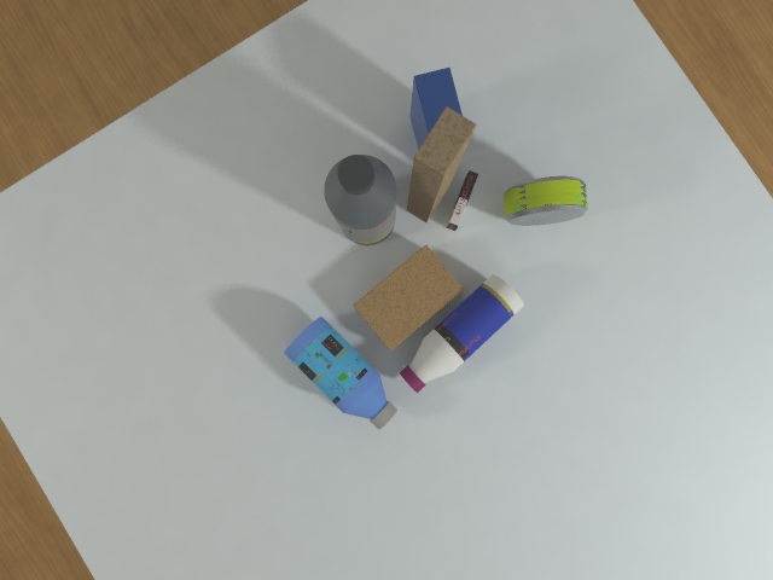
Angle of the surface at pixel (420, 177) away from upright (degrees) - 0°
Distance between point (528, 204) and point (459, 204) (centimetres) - 8 centimeters
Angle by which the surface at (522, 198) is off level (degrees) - 50°
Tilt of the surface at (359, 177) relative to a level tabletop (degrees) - 0°
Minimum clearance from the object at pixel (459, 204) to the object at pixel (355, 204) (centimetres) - 6 centimeters
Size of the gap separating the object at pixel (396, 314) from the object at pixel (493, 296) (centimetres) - 1 centimeter
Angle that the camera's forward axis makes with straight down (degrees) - 3°
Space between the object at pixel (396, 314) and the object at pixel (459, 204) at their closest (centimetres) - 4 centimeters
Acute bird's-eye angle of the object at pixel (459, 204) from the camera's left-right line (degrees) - 69°
